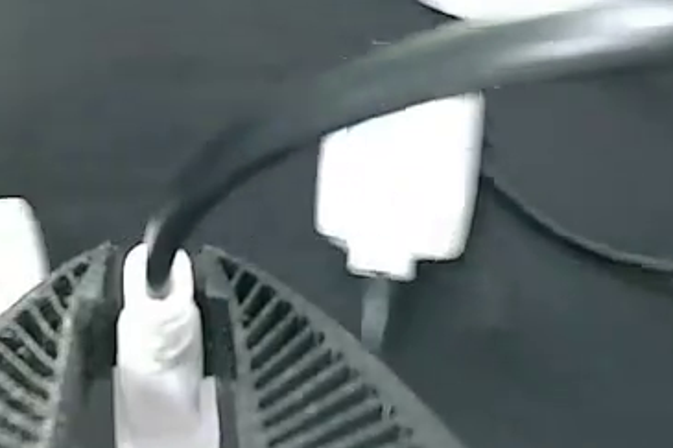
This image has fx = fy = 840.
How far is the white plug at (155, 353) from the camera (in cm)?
12.7
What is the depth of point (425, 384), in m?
0.198
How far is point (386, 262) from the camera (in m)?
0.192
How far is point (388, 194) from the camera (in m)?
0.196
